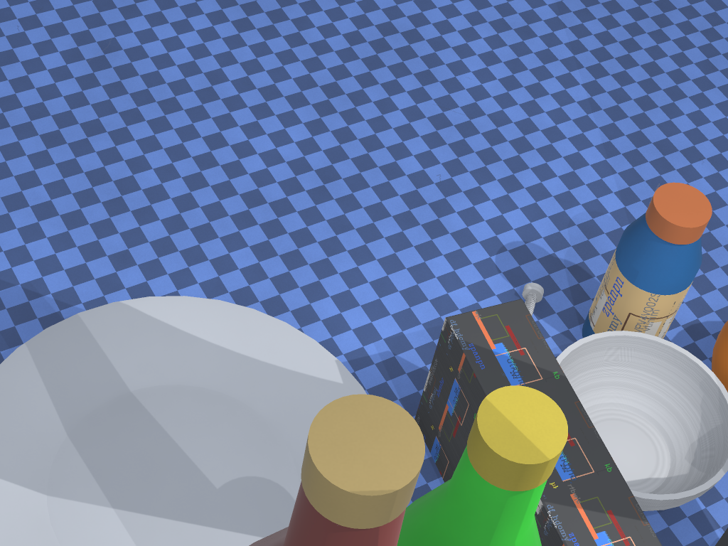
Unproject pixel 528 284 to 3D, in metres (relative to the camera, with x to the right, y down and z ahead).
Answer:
(0.092, 0.006, 0.774)

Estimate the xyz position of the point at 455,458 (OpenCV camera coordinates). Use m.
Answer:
(0.045, 0.091, 0.674)

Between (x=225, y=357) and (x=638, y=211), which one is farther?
(x=638, y=211)

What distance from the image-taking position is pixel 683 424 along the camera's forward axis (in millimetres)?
722

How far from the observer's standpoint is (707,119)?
2.939ft

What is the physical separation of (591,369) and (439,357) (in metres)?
0.103

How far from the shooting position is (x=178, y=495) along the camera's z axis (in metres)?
0.666

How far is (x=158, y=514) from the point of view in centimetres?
65.8

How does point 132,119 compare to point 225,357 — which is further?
point 132,119

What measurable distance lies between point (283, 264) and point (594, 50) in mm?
291

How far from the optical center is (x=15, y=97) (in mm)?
823

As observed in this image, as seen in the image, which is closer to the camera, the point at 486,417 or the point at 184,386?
the point at 486,417

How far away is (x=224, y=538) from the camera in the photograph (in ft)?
2.149

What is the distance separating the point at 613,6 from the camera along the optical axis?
37.63 inches

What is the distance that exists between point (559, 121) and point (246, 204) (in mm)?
215

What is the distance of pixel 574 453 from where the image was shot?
0.609 m

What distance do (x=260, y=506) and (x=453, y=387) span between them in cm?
11.1
